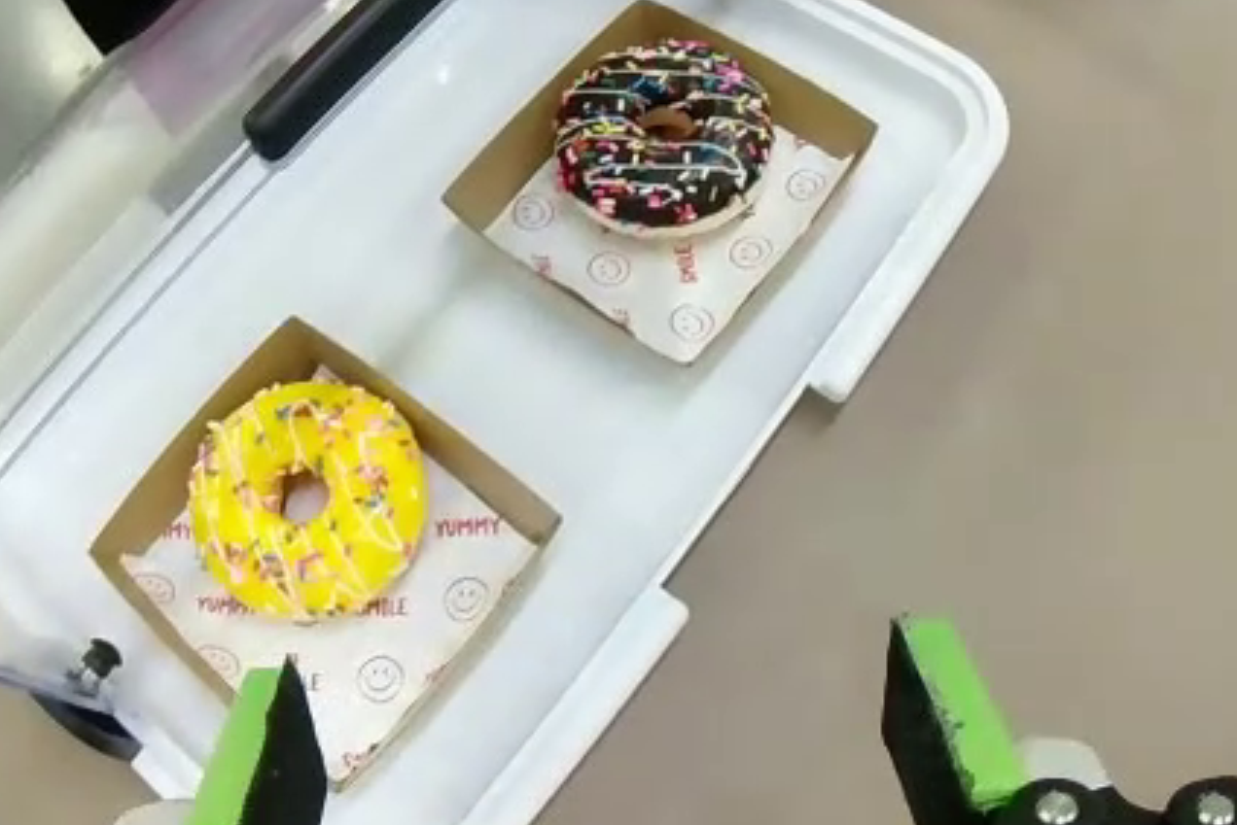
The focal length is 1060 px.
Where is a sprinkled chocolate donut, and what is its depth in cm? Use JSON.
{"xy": [663, 129], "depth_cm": 43.6}
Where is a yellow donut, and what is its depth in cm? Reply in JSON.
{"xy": [293, 572], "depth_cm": 37.2}
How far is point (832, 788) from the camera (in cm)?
35.9
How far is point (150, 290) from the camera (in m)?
0.251
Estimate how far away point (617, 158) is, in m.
0.425
